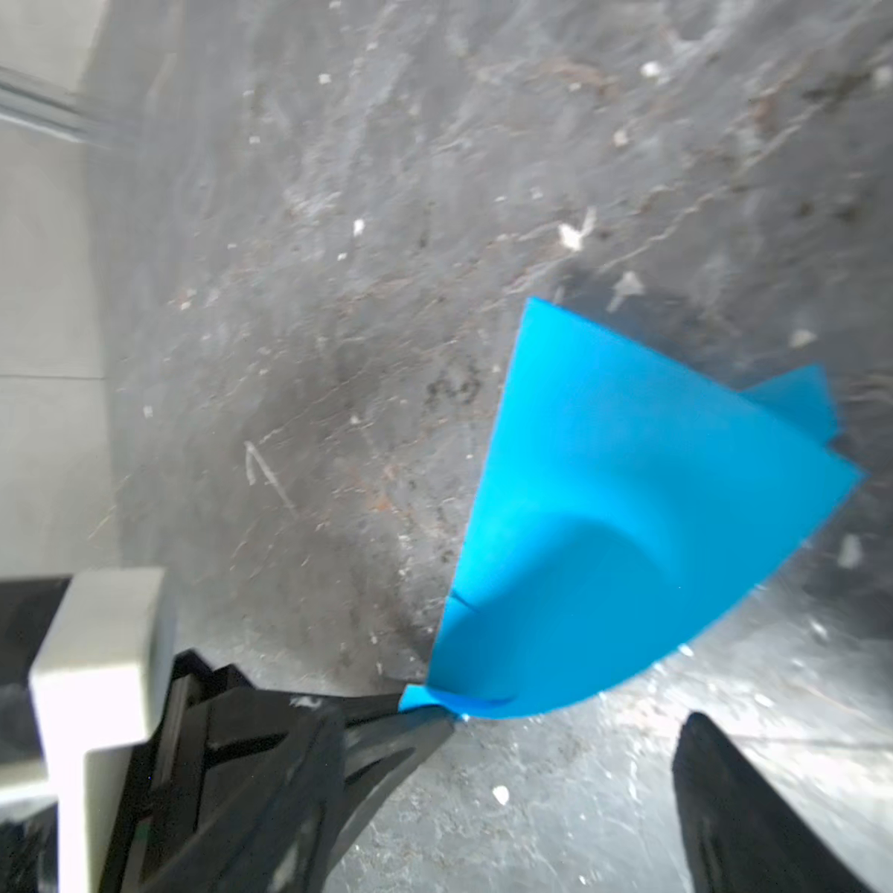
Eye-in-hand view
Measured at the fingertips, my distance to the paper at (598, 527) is 6.5 cm.
